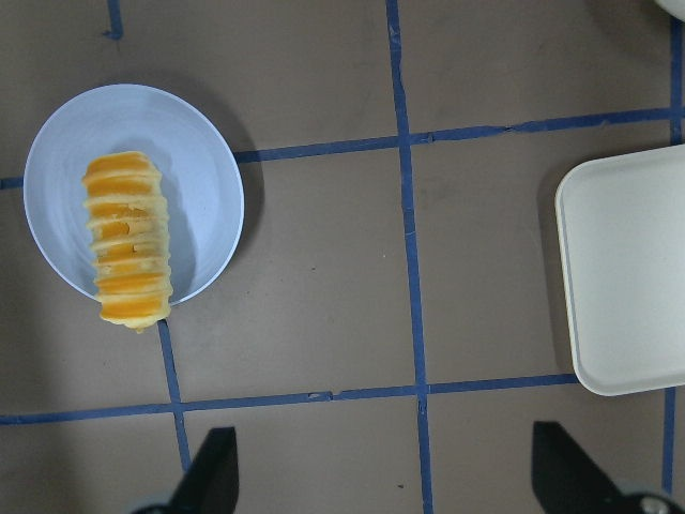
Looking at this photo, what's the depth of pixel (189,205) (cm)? Estimated at 46 cm.
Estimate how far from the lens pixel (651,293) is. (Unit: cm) About 46 cm.
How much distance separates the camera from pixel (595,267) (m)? The camera is 0.46 m from pixel (595,267).
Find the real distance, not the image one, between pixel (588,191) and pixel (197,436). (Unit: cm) Close to 44 cm.
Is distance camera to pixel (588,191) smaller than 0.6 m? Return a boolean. True
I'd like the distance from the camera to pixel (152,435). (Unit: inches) Maybe 20 in.
